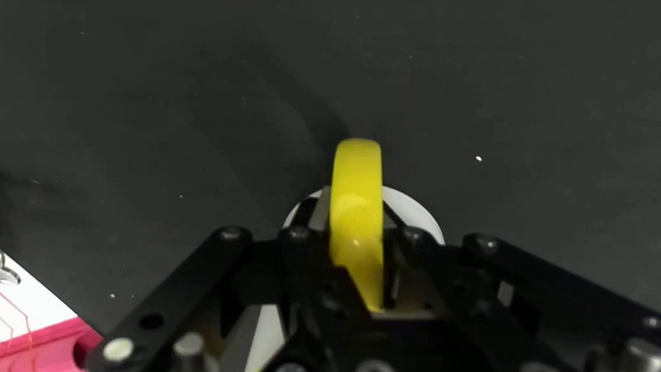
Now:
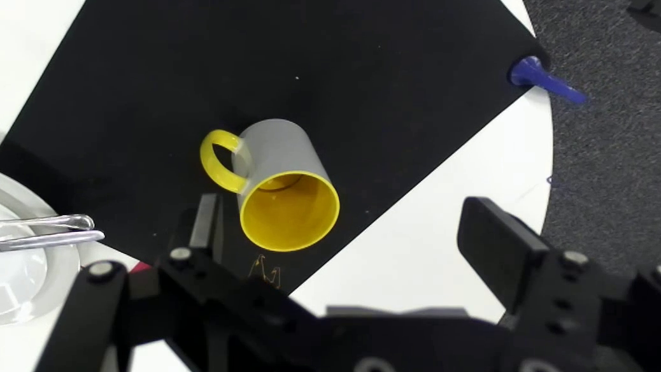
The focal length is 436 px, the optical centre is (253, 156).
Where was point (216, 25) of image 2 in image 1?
out of view
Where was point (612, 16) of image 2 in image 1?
out of view
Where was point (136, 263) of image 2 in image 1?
[76, 319]
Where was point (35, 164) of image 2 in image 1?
out of view
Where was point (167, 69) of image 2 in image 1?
[236, 45]
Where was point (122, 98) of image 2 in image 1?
[131, 67]
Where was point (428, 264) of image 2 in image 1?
out of view
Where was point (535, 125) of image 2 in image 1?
out of view
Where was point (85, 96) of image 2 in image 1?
[63, 38]
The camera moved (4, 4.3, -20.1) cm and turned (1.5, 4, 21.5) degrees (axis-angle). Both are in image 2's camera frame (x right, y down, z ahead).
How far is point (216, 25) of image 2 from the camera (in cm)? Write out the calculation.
In image 1: out of view, so can't triangulate
Depth ≈ 36.5 cm
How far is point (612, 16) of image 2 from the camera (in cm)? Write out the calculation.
In image 1: out of view, so can't triangulate
Depth ≈ 119.4 cm
